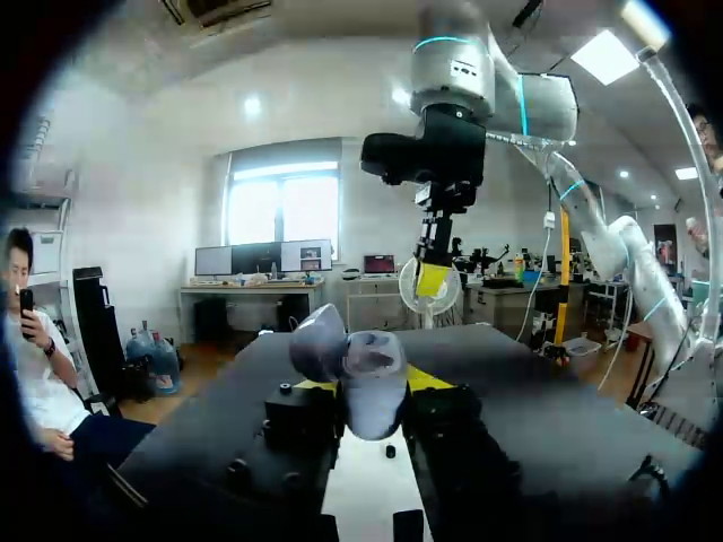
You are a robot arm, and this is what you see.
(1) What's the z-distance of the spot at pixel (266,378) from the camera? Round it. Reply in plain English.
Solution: The spot at pixel (266,378) lies at roughly 0.4 m from the camera.
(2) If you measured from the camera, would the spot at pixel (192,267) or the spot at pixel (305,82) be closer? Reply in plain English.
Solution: Of the spot at pixel (192,267) and the spot at pixel (305,82), nearest the camera position is the spot at pixel (305,82).
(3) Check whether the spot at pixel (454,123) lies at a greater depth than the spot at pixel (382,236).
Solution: No.
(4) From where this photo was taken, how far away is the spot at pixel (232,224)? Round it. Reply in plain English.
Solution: The z-distance from the camera to the spot at pixel (232,224) is 2.7 m.
